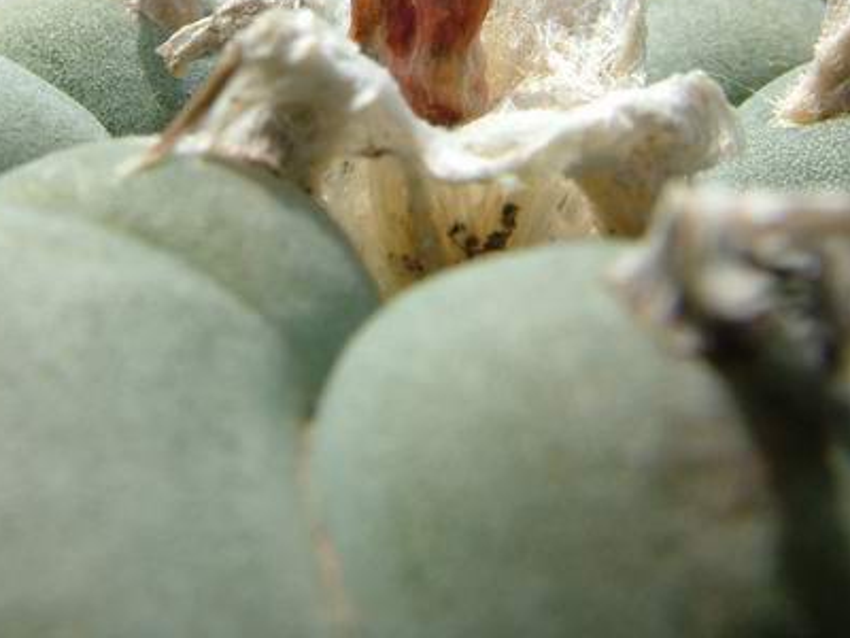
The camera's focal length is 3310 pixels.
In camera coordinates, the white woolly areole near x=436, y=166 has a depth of 10.3 cm.
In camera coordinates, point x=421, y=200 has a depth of 10.9 cm.
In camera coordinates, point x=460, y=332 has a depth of 9.1 cm.
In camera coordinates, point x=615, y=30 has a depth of 11.9 cm.
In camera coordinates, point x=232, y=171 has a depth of 10.0 cm.
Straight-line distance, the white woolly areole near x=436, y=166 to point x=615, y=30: 1.8 cm.
